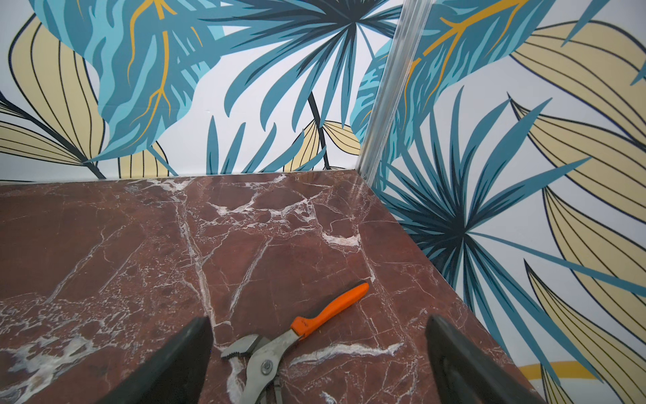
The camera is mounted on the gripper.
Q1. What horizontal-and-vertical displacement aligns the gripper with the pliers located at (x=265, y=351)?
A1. 5.1 cm left; 13.3 cm down

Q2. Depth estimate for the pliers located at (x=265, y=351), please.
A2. 22.0 cm

